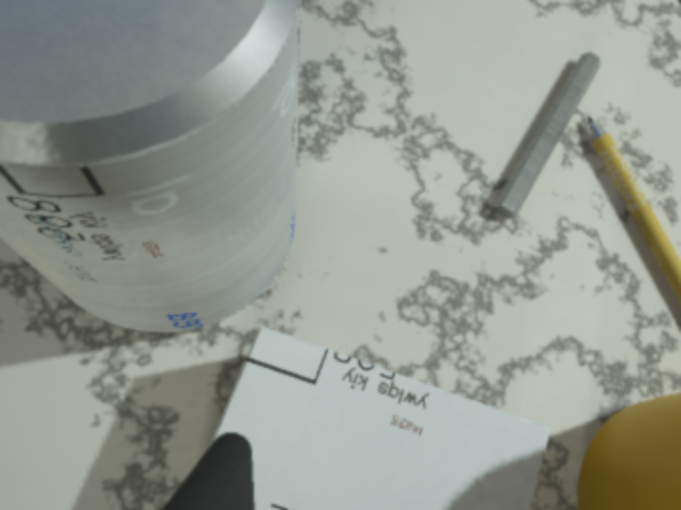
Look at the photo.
<question>Find the distance between the pen seen at (657, 239) and the camera. Tell me briefly.</question>
<answer>Depth: 0.212 metres.</answer>
<question>Would the can seen at (80, 55) be more than 0.05 metres from the camera in this shot? True or false?</question>
<answer>True.</answer>
<question>How far away from the viewer does the box seen at (380, 507) sit? Tell me briefly.</question>
<answer>Approximately 0.150 metres.</answer>
